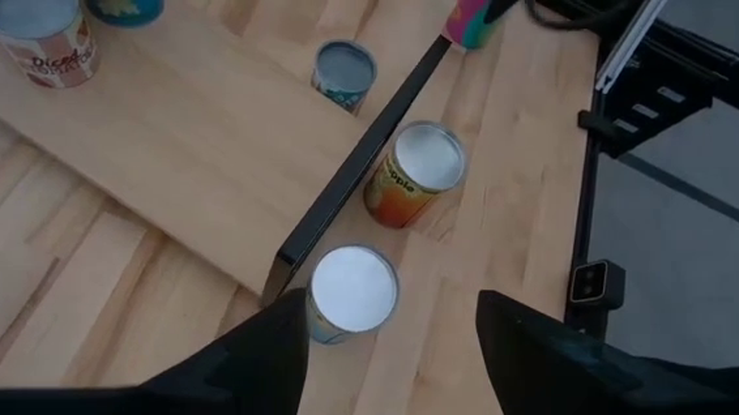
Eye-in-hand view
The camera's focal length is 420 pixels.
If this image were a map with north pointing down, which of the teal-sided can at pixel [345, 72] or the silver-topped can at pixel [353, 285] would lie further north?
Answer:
The silver-topped can
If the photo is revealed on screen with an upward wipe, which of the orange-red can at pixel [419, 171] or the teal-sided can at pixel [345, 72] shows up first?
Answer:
The orange-red can
